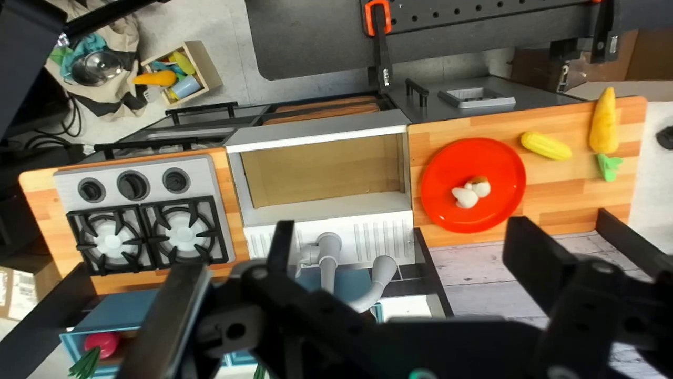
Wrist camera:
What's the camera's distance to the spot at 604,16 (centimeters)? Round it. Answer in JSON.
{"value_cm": 63}
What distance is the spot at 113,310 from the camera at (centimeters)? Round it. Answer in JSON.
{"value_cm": 73}
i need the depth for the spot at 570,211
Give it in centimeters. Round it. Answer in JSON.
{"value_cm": 73}
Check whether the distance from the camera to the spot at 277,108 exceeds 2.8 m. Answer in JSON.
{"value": false}
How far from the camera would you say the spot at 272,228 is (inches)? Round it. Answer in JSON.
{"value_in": 30}
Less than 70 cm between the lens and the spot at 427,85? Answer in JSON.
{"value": false}
